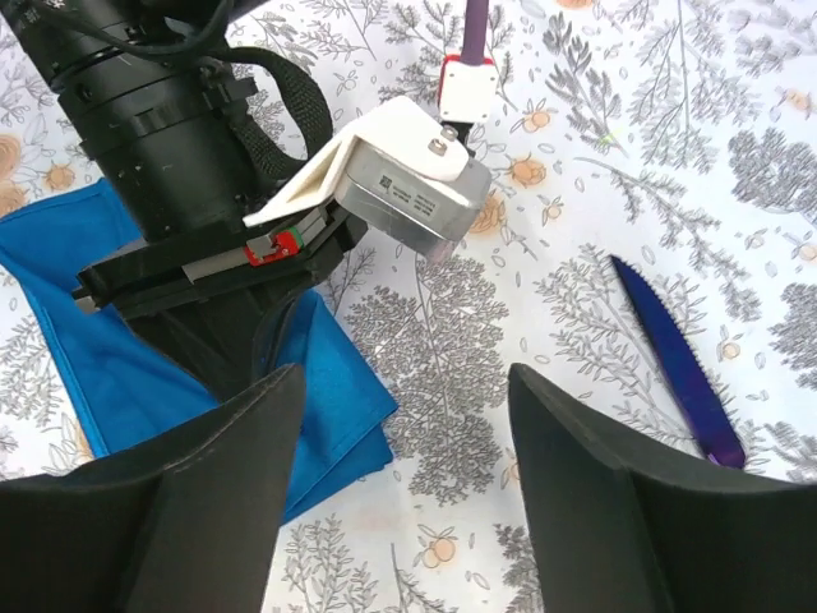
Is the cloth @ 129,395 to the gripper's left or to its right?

Left

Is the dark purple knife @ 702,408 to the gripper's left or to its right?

Right

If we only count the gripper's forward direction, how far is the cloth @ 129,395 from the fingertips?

6.1 cm

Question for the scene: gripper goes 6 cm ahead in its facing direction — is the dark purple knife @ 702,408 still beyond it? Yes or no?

No

